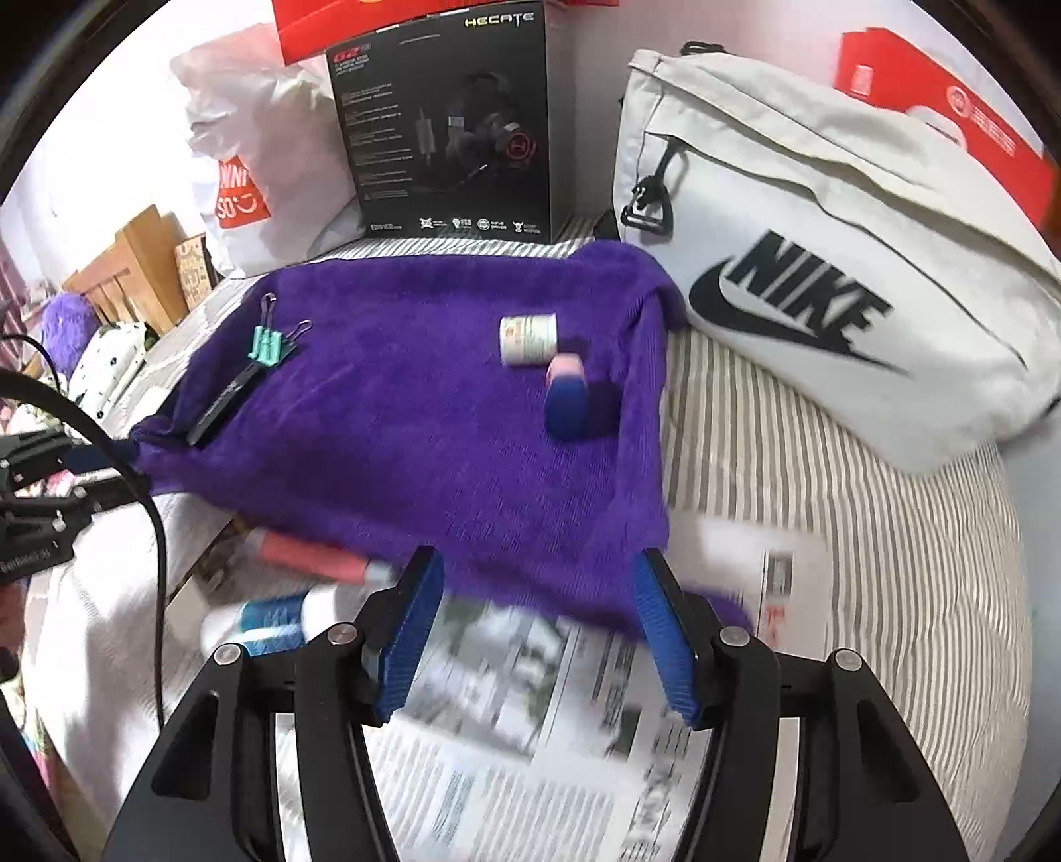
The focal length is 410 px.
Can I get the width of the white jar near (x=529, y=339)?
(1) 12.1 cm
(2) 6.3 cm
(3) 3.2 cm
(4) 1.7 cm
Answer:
(3) 3.2 cm
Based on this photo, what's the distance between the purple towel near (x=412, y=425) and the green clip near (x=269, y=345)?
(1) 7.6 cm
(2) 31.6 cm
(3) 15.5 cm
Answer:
(3) 15.5 cm
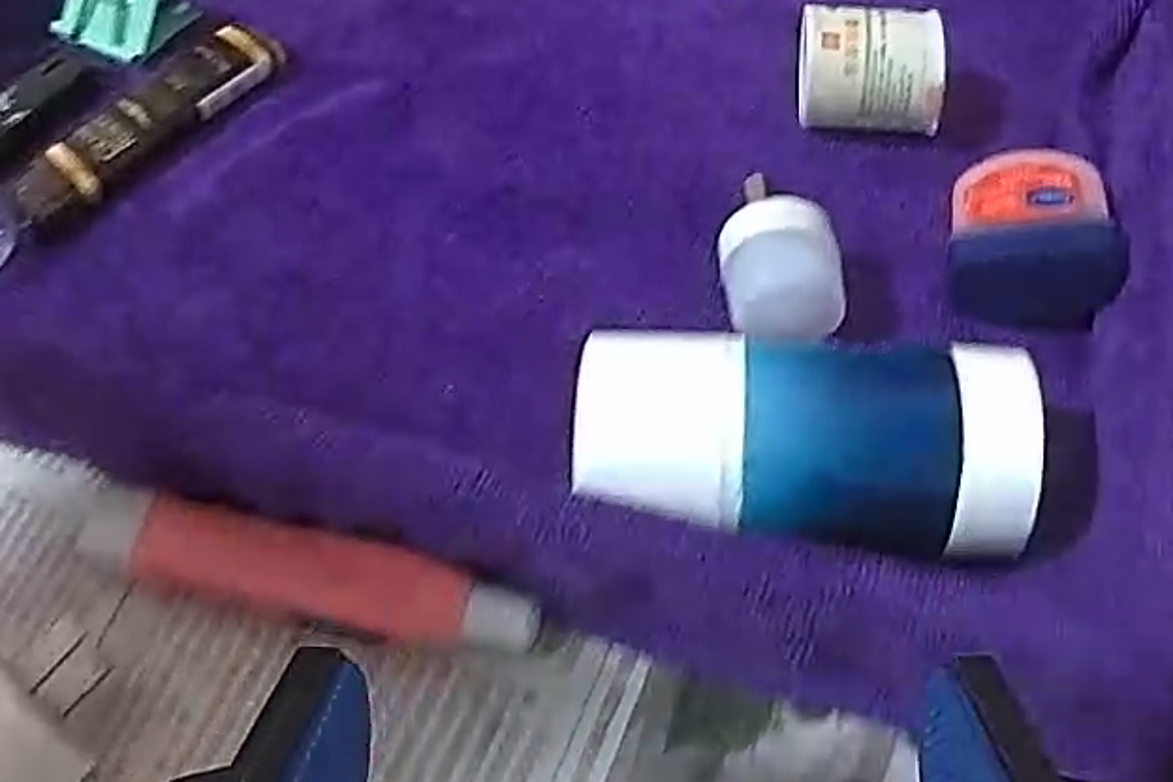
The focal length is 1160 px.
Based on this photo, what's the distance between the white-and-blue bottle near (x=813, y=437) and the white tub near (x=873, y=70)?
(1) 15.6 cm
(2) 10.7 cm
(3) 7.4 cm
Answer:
(2) 10.7 cm
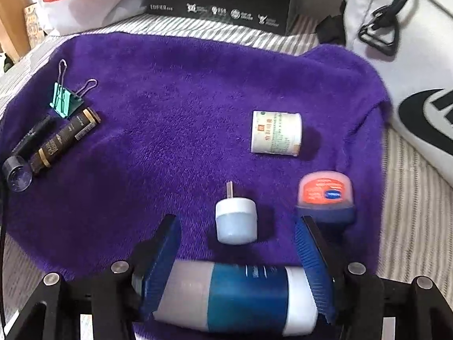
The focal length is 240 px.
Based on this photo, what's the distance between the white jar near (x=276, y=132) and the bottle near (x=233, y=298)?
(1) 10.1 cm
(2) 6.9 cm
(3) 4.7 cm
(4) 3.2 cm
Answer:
(1) 10.1 cm
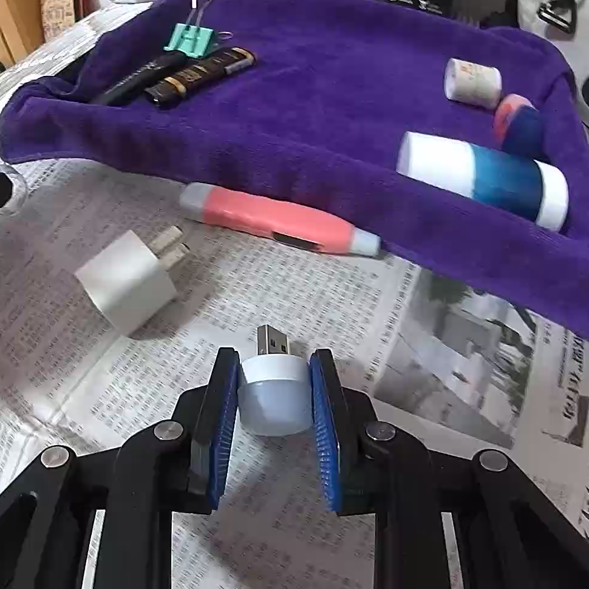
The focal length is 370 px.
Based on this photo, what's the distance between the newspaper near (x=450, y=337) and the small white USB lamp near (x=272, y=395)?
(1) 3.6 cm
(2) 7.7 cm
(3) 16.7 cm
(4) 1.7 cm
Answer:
(2) 7.7 cm
